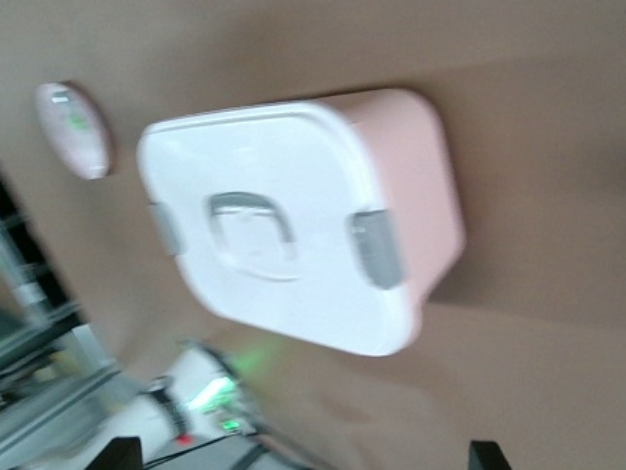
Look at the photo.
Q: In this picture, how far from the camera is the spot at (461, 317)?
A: 62.6 centimeters
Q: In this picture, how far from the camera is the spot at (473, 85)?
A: 48.2 centimeters
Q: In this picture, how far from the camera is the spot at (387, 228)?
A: 42.1 centimeters
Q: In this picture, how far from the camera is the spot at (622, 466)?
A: 56.7 centimeters
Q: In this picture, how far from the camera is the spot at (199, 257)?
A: 63.6 centimeters
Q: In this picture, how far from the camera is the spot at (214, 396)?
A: 113.5 centimeters
